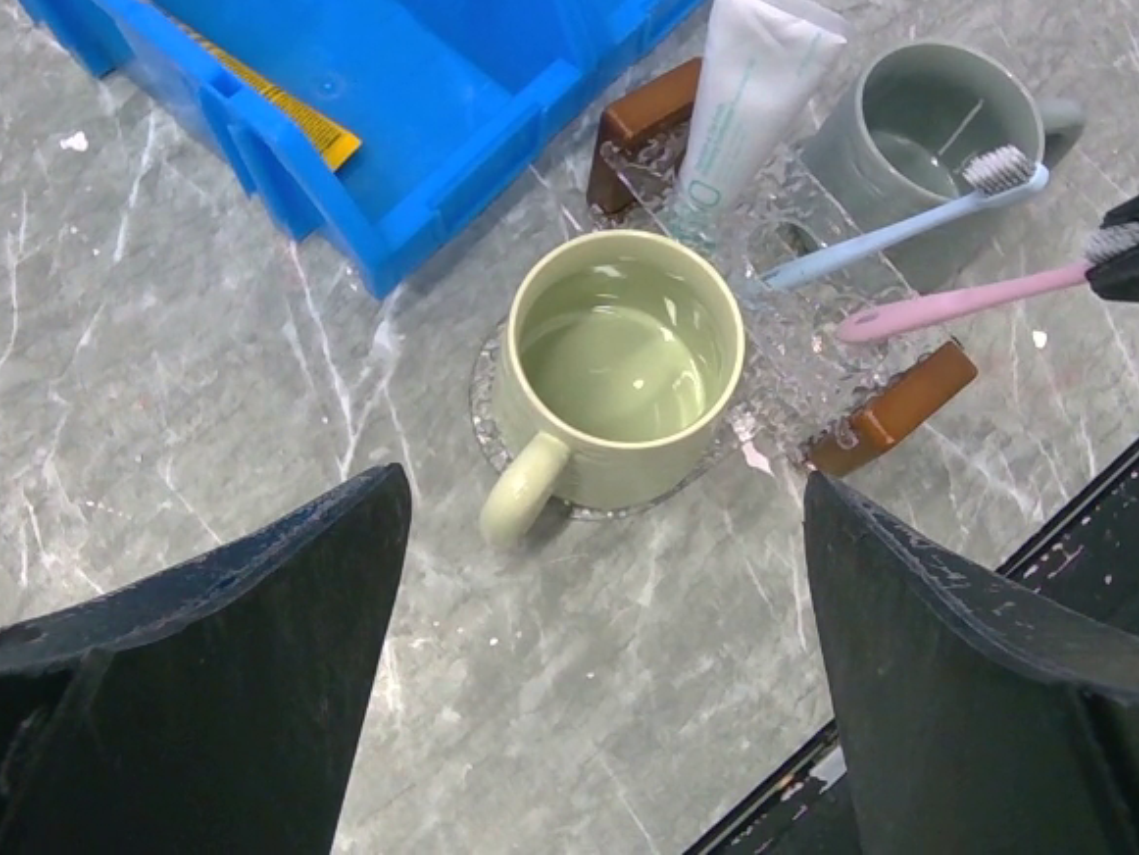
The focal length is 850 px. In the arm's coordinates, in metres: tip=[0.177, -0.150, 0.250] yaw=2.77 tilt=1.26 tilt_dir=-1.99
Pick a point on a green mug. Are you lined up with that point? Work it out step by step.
Green mug: pixel (620, 365)
Where the gripper would land, going straight down: (536, 623)
Offset right in the image ≈ 0.033 m
Offset up in the image ≈ 0.120 m
Image right, in the arm's axes = (cos(yaw), sin(yaw)) = (cos(2.77), sin(2.77)) = (-0.932, 0.363)
Image up, in the arm's axes = (-sin(yaw), cos(yaw)) = (-0.363, -0.932)
Move = offset right × image right + offset up × image up = 0.033 × (-0.932, 0.363) + 0.120 × (-0.363, -0.932) = (-0.074, -0.100) m
Goal = tip + move = (0.177, -0.150) + (-0.074, -0.100) = (0.103, -0.250) m
Length of the move = √((-0.074)² + (-0.100)²) = 0.124 m
Lined up (within 0.02 m)? 0.124 ≥ 0.02, so no
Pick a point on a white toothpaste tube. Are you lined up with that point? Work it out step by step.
White toothpaste tube: pixel (777, 40)
Where the gripper would land, going straight down: (536, 623)
Offset right in the image ≈ 0.065 m
Offset up in the image ≈ 0.185 m
Image right, in the arm's axes = (cos(yaw), sin(yaw)) = (cos(2.77), sin(2.77)) = (-0.932, 0.363)
Image up, in the arm's axes = (-sin(yaw), cos(yaw)) = (-0.363, -0.932)
Move = offset right × image right + offset up × image up = 0.065 × (-0.932, 0.363) + 0.185 × (-0.363, -0.932) = (-0.128, -0.149) m
Goal = tip + move = (0.177, -0.150) + (-0.128, -0.149) = (0.049, -0.299) m
Length of the move = √((-0.128)² + (-0.149)²) = 0.196 m
Lined up (within 0.02 m)? 0.196 ≥ 0.02, so no
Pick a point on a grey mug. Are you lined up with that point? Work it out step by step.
Grey mug: pixel (938, 104)
Where the gripper would land, going straight down: (536, 623)
Offset right in the image ≈ 0.187 m
Offset up in the image ≈ 0.256 m
Image right, in the arm's axes = (cos(yaw), sin(yaw)) = (cos(2.77), sin(2.77)) = (-0.932, 0.363)
Image up, in the arm's axes = (-sin(yaw), cos(yaw)) = (-0.363, -0.932)
Move = offset right × image right + offset up × image up = 0.187 × (-0.932, 0.363) + 0.256 × (-0.363, -0.932) = (-0.267, -0.171) m
Goal = tip + move = (0.177, -0.150) + (-0.267, -0.171) = (-0.090, -0.321) m
Length of the move = √((-0.267)² + (-0.171)²) = 0.317 m
Lined up (within 0.02 m)? 0.317 ≥ 0.02, so no
